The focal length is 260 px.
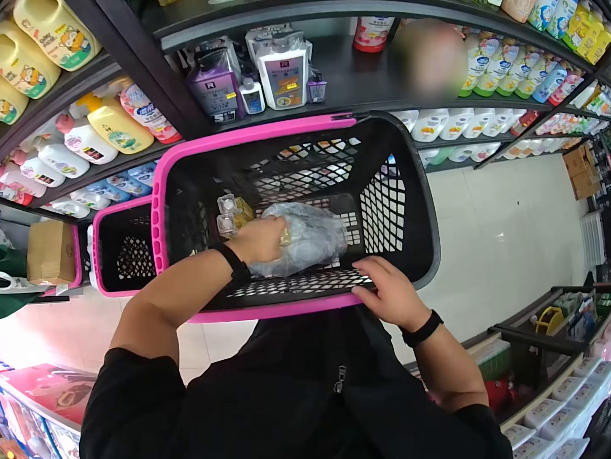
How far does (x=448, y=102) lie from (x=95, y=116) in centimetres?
91.4

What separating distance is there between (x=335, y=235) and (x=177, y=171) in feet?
1.803

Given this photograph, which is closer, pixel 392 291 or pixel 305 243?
pixel 392 291

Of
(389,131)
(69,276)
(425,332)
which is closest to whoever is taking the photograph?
(425,332)

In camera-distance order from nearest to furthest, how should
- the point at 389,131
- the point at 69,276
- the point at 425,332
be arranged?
the point at 425,332
the point at 389,131
the point at 69,276

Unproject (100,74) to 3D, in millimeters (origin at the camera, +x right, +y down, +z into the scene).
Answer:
(-352, -268, 284)

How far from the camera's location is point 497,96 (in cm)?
61.0

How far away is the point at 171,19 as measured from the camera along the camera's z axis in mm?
282

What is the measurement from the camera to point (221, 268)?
41.1cm

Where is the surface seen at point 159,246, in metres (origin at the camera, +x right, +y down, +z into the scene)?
(-0.291, 0.037, 0.460)

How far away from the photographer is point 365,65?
0.683m

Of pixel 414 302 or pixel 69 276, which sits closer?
pixel 414 302

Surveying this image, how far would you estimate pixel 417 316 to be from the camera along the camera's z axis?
371mm

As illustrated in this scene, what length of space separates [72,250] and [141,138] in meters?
0.786

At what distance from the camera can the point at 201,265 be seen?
1.271ft

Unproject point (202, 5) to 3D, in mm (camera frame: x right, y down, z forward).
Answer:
(-165, -382, 292)

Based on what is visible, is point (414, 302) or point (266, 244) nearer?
point (414, 302)

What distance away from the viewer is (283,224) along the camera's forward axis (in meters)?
0.545

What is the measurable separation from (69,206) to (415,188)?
1.228 meters

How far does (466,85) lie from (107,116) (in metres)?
0.911

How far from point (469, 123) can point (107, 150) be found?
1.242m

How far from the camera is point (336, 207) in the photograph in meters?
0.923

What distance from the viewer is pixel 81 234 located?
2.960 feet
